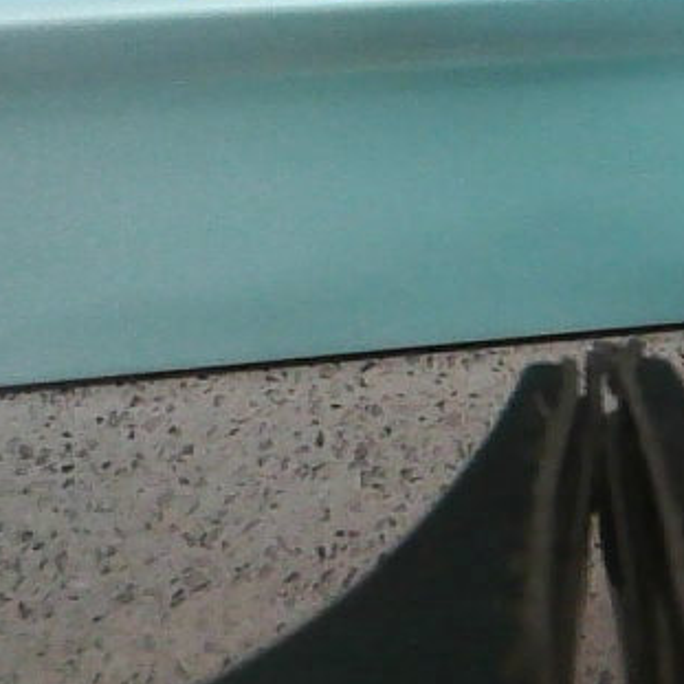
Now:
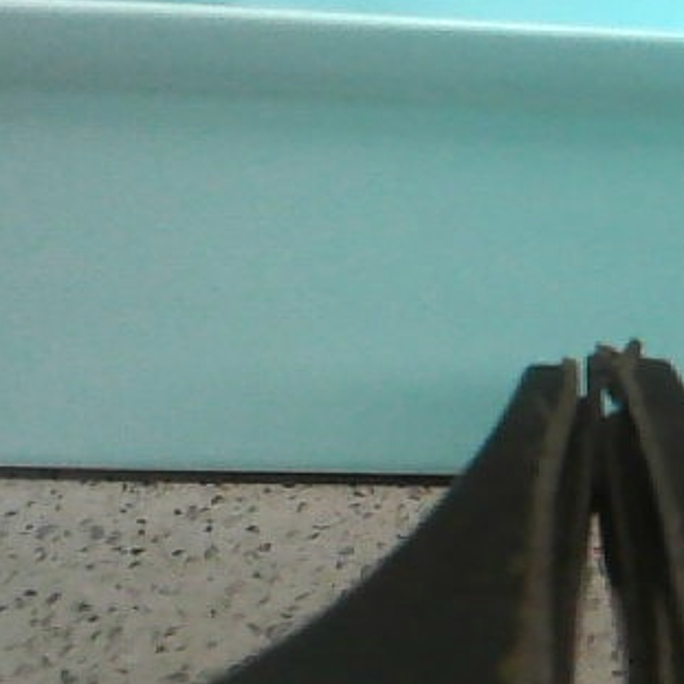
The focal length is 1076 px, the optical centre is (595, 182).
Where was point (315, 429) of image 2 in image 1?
[211, 337]
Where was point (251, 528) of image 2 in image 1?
[168, 430]
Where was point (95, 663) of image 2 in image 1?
[42, 592]
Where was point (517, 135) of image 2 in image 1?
[353, 95]
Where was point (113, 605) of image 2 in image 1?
[48, 530]
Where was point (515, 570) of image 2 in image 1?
on the gripper
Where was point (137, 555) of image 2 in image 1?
[62, 472]
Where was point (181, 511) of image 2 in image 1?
[97, 417]
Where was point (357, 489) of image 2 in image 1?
[266, 373]
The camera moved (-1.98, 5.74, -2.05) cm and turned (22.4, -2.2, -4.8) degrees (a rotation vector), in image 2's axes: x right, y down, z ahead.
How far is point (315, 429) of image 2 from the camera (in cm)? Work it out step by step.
In image 1: (211, 337)
Lens distortion: small
Without the rotation = (211, 337) rotated by (-22.4, 2.2, 4.8) degrees = (175, 773)
Parallax in y = 773 - 429 = 344 px
Pixels from centre = 773 - 182 = 591 px
Depth = (focal length * move down - pixels from centre * move ahead) / parallax = (1076 * 5.74 - 591 * (-2.05)) / 344 = (6176.24 - (-1211.55)) / 344 = 7387.79 / 344 = 21.5 cm
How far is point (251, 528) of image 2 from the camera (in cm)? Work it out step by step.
In image 1: (168, 430)
Lens distortion: small
Without the rotation = (168, 430) rotated by (-22.4, 2.2, 4.8) degrees = (100, 891)
Parallax in y = 891 - 528 = 363 px
Pixels from centre = 891 - 182 = 709 px
Depth = (focal length * move down - pixels from centre * move ahead) / parallax = (1076 * 5.74 - 709 * (-2.05)) / 363 = (6176.24 - (-1453.45)) / 363 = 7629.69 / 363 = 21.0 cm
